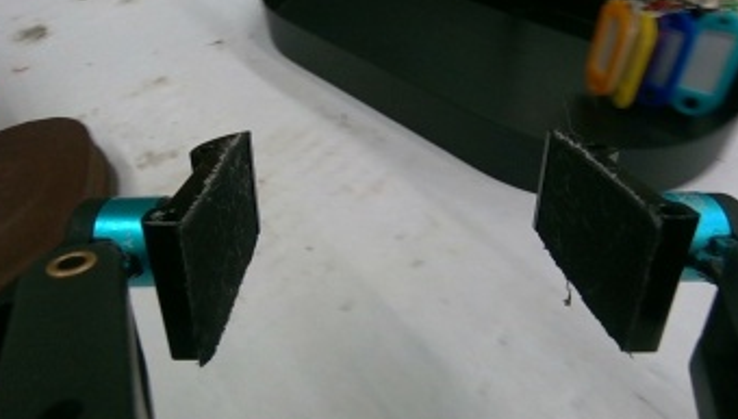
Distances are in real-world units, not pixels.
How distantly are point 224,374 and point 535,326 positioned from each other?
0.109 meters

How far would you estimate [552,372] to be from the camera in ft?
0.512

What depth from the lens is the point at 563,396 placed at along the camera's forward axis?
0.151 m

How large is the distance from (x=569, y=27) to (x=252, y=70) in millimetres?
200

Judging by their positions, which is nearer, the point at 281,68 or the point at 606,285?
the point at 606,285

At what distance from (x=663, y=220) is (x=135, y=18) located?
1.271 ft

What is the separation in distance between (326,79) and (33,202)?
15.8 cm

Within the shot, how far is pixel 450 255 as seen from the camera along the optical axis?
18.9 centimetres

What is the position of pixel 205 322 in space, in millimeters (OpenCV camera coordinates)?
(-27, 19, 79)

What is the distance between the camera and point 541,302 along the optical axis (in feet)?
0.566

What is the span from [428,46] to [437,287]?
172 millimetres

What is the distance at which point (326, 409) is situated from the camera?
0.153 metres

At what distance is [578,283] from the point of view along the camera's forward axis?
0.098 m

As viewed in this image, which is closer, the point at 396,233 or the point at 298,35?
the point at 396,233

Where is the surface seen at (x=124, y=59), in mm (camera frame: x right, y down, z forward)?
(-166, -102, 311)

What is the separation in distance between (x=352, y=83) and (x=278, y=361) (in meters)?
0.152

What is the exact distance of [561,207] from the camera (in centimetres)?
10.3

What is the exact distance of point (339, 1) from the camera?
34.0cm

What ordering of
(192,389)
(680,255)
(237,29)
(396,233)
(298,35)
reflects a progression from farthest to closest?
(237,29)
(298,35)
(396,233)
(192,389)
(680,255)

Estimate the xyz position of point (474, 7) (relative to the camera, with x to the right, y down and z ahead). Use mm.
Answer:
(72, -139, 319)

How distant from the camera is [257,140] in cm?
24.5

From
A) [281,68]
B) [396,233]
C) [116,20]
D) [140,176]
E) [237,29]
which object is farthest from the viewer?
[116,20]

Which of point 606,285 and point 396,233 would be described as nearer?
point 606,285
